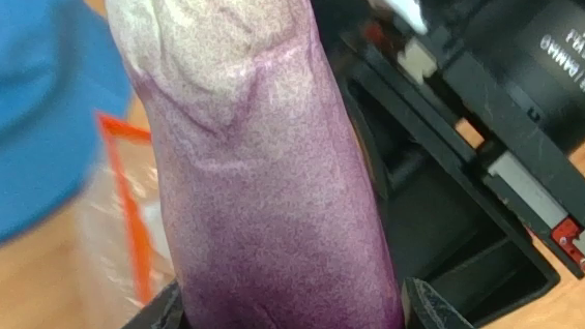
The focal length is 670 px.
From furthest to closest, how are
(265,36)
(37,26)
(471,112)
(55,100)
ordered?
(55,100), (37,26), (471,112), (265,36)

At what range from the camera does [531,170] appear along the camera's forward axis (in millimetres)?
188

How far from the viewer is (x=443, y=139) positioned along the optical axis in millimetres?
196

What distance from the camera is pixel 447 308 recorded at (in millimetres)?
122

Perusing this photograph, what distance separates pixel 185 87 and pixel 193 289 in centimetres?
3.8

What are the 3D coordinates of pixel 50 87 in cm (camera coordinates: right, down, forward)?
(-15.4, -4.8, 43.4)

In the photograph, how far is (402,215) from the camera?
0.215 meters

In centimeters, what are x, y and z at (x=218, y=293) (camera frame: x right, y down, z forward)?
(-1.3, 2.3, 11.7)

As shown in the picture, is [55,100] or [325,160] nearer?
[325,160]

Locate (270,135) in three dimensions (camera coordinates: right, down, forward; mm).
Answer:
(-3, -5, 107)

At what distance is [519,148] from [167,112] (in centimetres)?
11.5

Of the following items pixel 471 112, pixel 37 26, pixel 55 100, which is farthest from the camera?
pixel 55 100

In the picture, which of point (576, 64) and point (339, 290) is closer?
point (339, 290)

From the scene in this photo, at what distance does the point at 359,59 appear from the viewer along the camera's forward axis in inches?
7.59

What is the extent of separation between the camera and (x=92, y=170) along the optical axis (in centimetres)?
47.2

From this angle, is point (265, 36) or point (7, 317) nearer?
point (265, 36)

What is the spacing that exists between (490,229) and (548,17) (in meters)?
0.068

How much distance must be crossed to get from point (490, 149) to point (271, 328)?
0.342ft

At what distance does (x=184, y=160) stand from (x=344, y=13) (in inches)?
18.39

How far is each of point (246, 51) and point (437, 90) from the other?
10.2 cm

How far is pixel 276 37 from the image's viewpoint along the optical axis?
0.342ft

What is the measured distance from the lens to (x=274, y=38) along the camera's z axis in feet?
0.342

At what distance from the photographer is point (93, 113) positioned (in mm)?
489
